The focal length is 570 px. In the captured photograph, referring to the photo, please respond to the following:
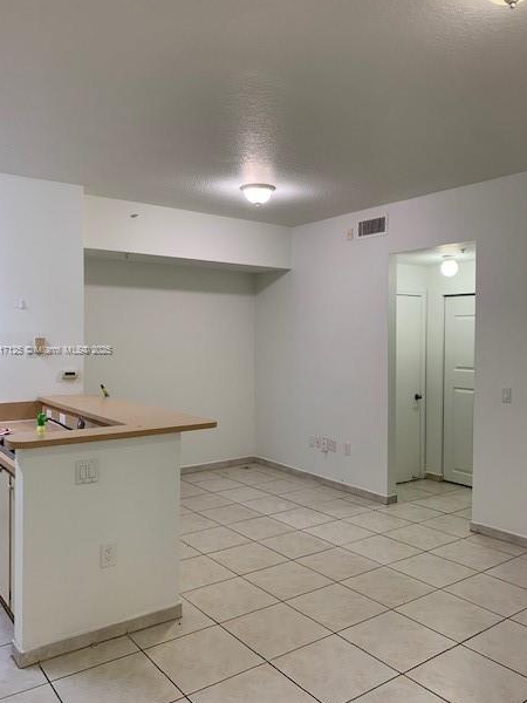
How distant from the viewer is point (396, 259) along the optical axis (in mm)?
5148

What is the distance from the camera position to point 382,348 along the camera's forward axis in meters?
5.14

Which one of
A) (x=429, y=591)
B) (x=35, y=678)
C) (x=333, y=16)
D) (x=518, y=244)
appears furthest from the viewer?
(x=518, y=244)

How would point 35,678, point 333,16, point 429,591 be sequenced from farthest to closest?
point 429,591 → point 35,678 → point 333,16

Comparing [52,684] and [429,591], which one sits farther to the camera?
[429,591]

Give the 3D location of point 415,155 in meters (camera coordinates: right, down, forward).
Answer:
(0.98, -1.27, 3.69)

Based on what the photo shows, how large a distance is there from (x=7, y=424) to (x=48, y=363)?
0.56 meters

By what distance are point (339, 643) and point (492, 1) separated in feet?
9.14

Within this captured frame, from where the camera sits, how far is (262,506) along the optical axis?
5.07 m

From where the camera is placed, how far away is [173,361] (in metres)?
6.11

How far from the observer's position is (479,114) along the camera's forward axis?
3002 millimetres

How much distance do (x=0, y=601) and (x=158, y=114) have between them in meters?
2.76

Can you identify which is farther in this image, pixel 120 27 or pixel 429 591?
pixel 429 591

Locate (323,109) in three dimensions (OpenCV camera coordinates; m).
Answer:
(0.31, -1.25, 2.95)

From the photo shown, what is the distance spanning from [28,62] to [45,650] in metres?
2.64

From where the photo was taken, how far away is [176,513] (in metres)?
3.01

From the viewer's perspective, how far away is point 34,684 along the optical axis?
2430mm

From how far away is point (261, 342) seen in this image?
6.64 metres

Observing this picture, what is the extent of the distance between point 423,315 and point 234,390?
7.44 ft

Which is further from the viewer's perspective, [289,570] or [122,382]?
[122,382]

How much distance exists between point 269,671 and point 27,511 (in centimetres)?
131

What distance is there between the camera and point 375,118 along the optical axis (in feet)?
10.1

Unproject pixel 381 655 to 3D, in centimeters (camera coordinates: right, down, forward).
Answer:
(56, 144, 270)
